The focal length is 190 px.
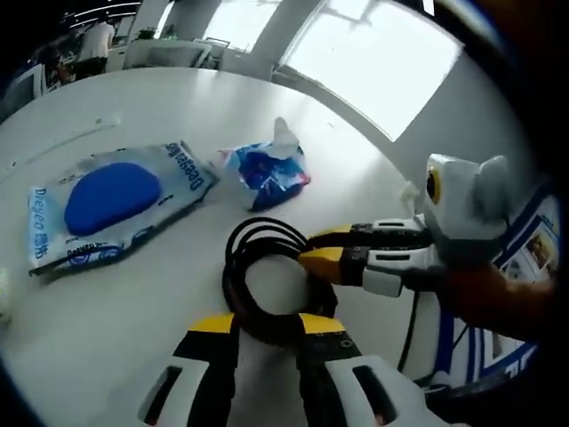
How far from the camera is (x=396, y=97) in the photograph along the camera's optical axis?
1224mm

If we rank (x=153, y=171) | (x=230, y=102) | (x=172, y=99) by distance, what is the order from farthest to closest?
(x=230, y=102)
(x=172, y=99)
(x=153, y=171)

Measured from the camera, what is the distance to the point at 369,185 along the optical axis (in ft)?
1.305

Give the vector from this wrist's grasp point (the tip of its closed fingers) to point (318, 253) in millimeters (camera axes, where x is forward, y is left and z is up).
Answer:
(37, -39, 26)

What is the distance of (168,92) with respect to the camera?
0.314m

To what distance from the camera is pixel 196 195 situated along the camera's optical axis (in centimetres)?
17.7

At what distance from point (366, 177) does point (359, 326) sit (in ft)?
1.182

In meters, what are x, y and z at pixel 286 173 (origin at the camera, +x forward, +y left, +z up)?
(0.237, -0.013, 0.067)

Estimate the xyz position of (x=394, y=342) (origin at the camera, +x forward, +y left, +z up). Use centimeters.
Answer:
(18.1, -15.8, -15.8)

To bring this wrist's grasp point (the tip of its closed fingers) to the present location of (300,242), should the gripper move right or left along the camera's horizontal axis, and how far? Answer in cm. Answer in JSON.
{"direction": "right", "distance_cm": 2.9}

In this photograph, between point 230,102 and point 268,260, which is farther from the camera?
point 230,102

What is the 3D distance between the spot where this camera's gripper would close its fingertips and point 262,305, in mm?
37

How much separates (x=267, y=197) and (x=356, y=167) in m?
0.319

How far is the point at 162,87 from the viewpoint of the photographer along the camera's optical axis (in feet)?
1.051

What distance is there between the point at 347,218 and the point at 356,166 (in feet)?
0.750

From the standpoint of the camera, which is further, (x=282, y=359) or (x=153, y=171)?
(x=153, y=171)

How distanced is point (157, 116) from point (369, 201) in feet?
1.435

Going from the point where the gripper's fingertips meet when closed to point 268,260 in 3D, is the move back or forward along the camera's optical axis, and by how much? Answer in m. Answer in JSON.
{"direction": "forward", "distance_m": 0.058}

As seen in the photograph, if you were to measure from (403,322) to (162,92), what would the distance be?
662 mm

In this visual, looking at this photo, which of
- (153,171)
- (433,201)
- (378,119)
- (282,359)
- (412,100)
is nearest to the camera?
(433,201)

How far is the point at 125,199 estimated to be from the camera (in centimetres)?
13.8

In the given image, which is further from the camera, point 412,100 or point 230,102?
point 412,100

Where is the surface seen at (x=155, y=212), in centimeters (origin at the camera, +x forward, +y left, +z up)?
(15.1, 11.5, 1.2)

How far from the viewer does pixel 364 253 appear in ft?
0.453

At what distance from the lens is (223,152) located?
0.247 m

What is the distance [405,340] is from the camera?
0.191 m

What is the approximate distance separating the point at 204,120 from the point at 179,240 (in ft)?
0.793
